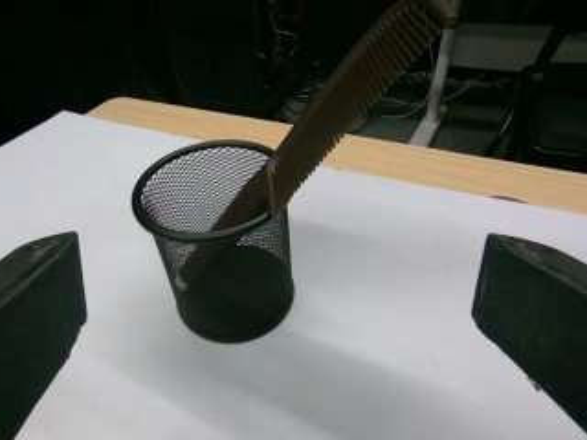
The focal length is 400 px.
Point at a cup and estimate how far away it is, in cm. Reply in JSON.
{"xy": [235, 297], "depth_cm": 22.8}
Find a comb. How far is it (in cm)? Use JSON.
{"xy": [406, 30], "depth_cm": 14.3}
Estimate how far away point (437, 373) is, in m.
0.224
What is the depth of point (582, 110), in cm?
78.1
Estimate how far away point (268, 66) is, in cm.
170.0
